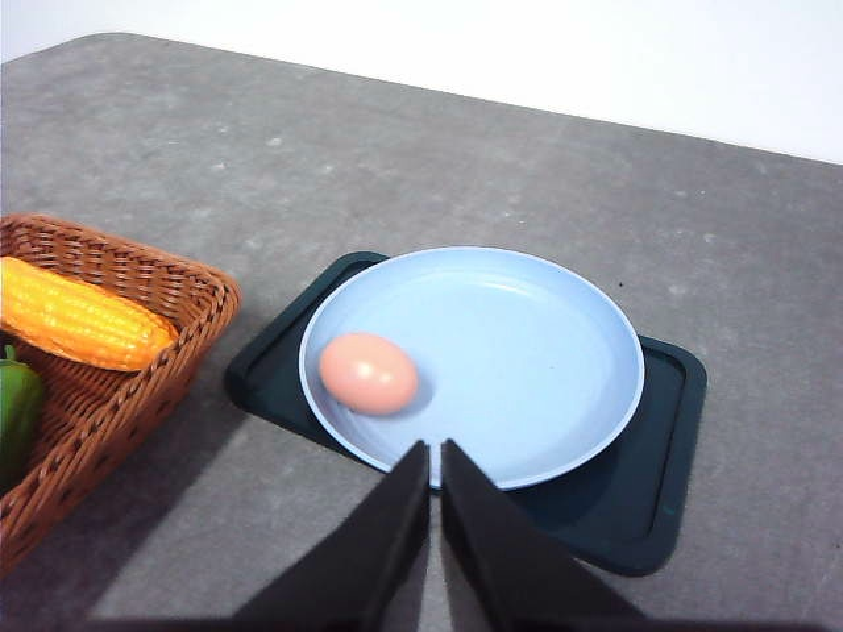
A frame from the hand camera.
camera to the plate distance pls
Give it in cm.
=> about 37.2 centimeters
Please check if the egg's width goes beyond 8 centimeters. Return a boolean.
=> false
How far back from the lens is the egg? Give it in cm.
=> about 31.8 centimeters
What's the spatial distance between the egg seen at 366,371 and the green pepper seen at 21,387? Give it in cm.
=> about 17.5 centimeters
